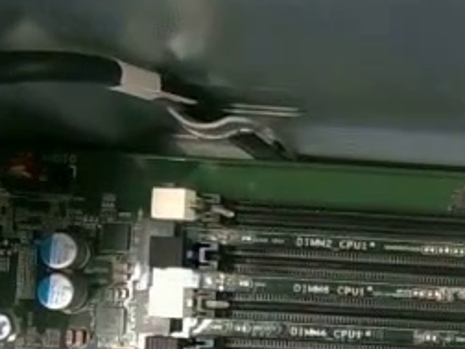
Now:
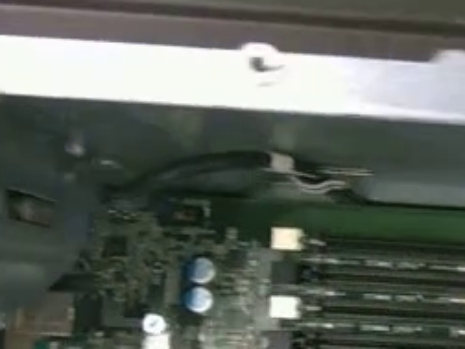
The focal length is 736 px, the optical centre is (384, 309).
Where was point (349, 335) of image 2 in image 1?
[272, 341]
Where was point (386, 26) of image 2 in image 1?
out of view
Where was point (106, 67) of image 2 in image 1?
out of view
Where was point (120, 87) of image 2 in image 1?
out of view
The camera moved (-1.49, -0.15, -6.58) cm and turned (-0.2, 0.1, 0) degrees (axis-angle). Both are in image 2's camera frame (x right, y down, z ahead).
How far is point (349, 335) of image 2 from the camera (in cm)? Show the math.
Same point in image 1: (272, 341)
Lens distortion: small
Corrected for the turn = (272, 341) rotated by (0.2, -0.1, 0) degrees = (271, 338)
Disparity in x = 271 - 349 = -78 px
Pixels from centre = 271 - 384 = -113 px
Depth = (focal length * move right - pixels from centre * move ahead) / disparity = (736 * (-1.49) - (-113) * (-6.58)) / (-78) = (-1096.64 - 743.54) / (-78) = -1840.18 / (-78) = 23.6 cm
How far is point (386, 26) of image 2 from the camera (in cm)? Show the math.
Same point in image 1: out of view, so can't triangulate
Estimated depth ≈ 8.4 cm
